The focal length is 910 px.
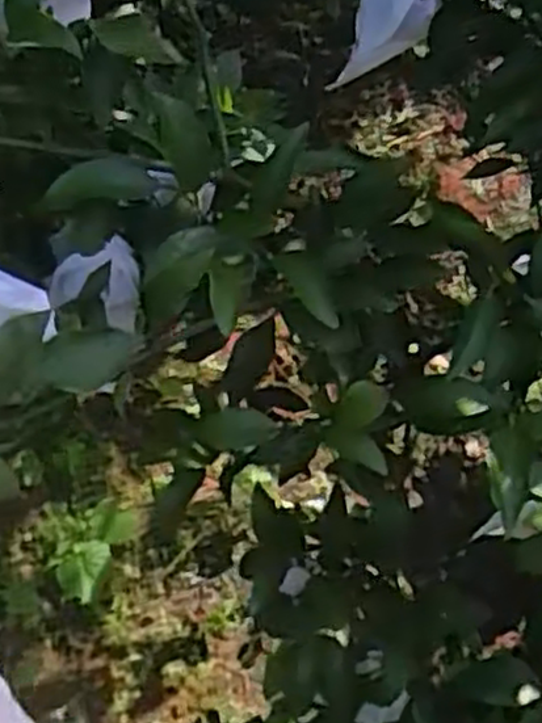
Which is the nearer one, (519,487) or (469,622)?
(519,487)

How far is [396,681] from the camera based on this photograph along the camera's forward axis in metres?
0.89

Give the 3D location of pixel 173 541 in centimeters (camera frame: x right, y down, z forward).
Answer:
(-12.8, 23.5, 123.9)

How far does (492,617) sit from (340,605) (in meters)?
0.14

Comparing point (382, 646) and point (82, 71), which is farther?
point (382, 646)

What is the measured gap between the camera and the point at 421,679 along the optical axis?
2.924 feet

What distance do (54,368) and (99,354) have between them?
2.8cm

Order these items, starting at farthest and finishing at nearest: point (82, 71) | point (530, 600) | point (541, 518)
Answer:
point (530, 600)
point (541, 518)
point (82, 71)

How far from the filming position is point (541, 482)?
0.67 m

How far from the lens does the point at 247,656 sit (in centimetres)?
121.5

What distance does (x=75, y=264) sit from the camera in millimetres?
754

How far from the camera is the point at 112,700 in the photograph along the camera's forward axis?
1.19 metres

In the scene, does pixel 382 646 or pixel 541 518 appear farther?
pixel 382 646

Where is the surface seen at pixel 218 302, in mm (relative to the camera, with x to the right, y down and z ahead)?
(-34, -39, 591)

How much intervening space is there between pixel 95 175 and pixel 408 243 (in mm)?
250

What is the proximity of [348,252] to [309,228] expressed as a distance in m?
0.04

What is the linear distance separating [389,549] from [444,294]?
0.30 m

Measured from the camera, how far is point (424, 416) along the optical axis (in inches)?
27.87

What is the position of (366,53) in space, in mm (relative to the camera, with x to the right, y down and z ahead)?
(96, -308, 875)

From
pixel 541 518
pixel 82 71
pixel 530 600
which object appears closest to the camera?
pixel 82 71

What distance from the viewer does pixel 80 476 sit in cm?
126.1

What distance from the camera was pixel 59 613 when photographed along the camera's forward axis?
120.3cm

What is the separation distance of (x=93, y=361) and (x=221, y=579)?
2.387 ft
